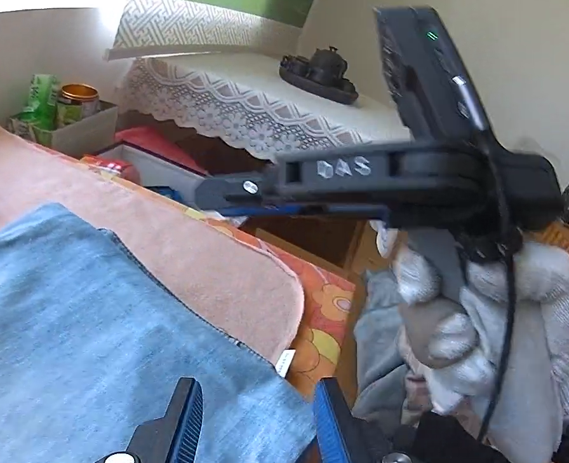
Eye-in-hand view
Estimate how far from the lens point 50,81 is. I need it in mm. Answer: 547mm
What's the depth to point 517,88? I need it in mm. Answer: 1557mm
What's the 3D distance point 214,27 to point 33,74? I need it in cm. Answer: 64cm
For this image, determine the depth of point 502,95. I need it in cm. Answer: 160cm
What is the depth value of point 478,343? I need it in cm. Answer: 18cm
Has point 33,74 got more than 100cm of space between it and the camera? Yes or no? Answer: no
